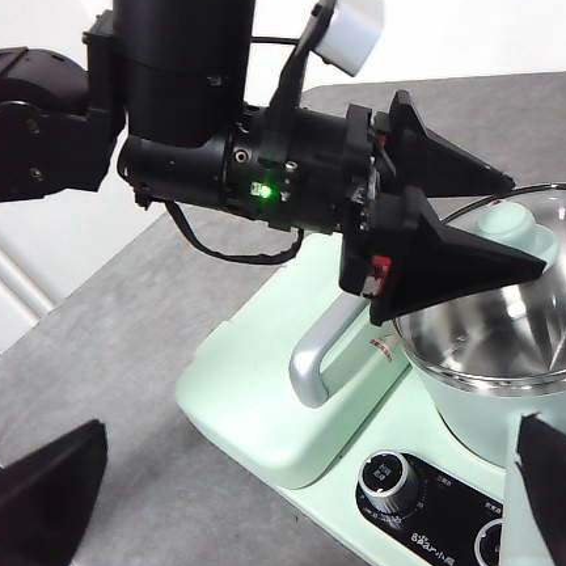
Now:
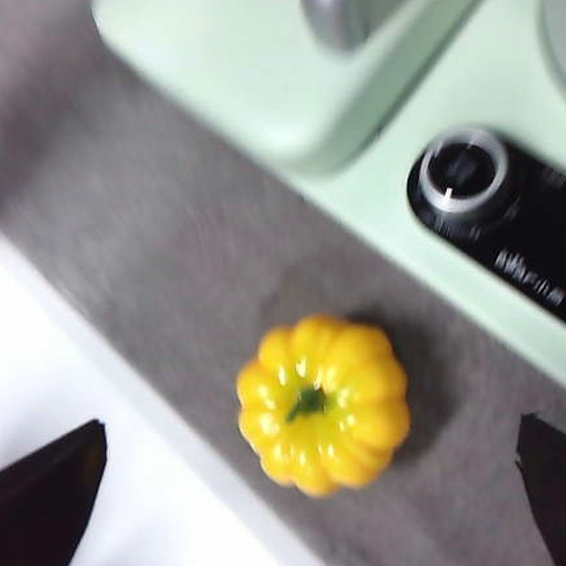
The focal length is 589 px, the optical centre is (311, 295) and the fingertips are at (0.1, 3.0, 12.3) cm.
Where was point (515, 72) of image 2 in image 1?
[420, 420]
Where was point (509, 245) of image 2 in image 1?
[419, 530]
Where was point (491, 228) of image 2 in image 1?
[407, 517]
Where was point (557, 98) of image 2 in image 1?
[445, 435]
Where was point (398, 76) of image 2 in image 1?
[349, 422]
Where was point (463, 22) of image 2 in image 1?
[388, 394]
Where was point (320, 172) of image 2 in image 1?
[302, 485]
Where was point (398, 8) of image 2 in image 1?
[347, 382]
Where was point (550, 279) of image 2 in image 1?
[444, 551]
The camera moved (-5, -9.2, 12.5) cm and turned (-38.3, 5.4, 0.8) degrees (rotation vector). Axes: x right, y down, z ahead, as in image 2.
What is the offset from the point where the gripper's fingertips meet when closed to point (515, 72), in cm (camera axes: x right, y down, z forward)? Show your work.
In image 1: (420, 420)
Lens distortion: small
With the camera's turn undone = (420, 420) rotated by (38.3, -5.4, -0.8) degrees = (367, 3)
Shift in x = 367 - 515 = -148 px
Pixels from centre = 367 - 311 = 56 px
Depth = (focal length × move right - pixels from centre × move ahead) / shift = (589 × (-5) - 56 × 12.5) / (-148) = (-2945 - 700) / (-148) = -3645 / (-148) = 24.6 cm
Right of the camera ≈ 8.4 cm
Down from the camera ≈ -9.2 cm
Offset = (right, down, depth) - fingertips = (8.4, -9.2, 24.6) - (0.1, 3.0, 12.3) = (8.3, -12.2, 12.3) cm
Would closing now pinch that exact spot? no
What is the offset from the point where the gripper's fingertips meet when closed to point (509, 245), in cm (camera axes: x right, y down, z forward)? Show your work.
In image 1: (419, 530)
Lens distortion: small
With the camera's turn undone = (419, 530) rotated by (38.3, -5.4, -0.8) degrees = (358, 118)
Shift in x = 358 - 509 = -151 px
Pixels from centre = 358 - 311 = 47 px
Depth = (focal length × move right - pixels from centre × move ahead) / shift = (589 × (-5) - 47 × 12.5) / (-151) = (-2945 - 587.5) / (-151) = -3532.5 / (-151) = 23.4 cm
Right of the camera = (x - centre x) × depth / focal length = (509 - 311) × 23.4 / 589 = 7.9 cm
Down from the camera = (y - centre y) × depth / focal length = (245 - 295) × 23.4 / 589 = -2.0 cm
Offset = (right, down, depth) - fingertips = (7.9, -2.0, 23.4) - (0.1, 3.0, 12.3) = (7.8, -5.0, 11.1) cm
Would closing now pinch that exact spot? no
